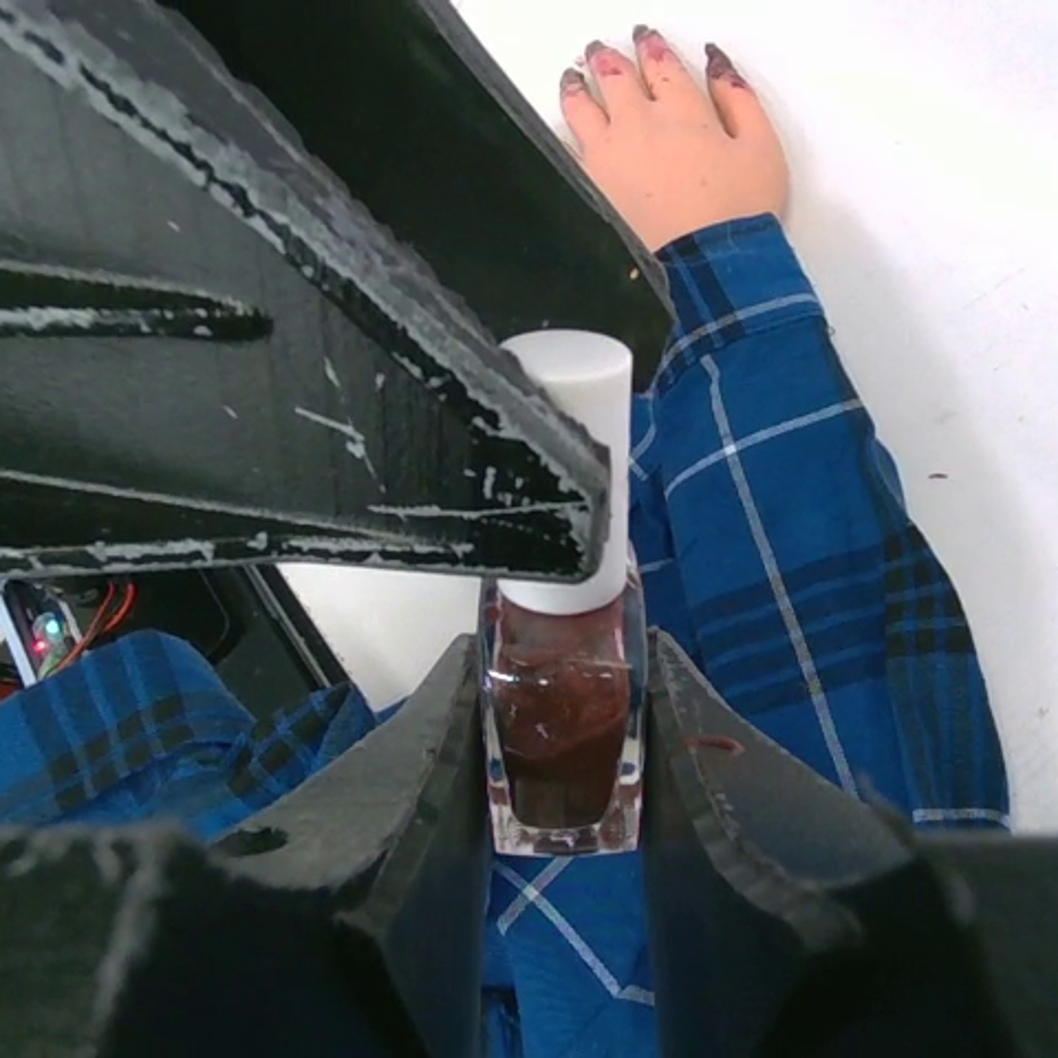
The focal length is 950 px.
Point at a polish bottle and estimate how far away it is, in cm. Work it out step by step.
Location: (558, 629)
Opposite edges: (483, 592), (640, 592)
Span in pixels = 640 - 483 = 157 px
Physical span ≈ 1.9 cm
Depth = focal length · physical span / span in pixels = 950 · 1.9 / 157 = 11.5 cm
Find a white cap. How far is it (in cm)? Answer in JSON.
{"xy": [578, 362], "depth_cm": 10.0}
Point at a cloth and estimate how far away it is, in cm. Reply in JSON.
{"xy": [799, 585], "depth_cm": 28.0}
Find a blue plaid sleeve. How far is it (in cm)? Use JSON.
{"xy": [124, 743], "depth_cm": 23.1}
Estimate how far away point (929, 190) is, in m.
0.357
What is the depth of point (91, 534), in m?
0.085
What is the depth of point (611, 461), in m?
0.102
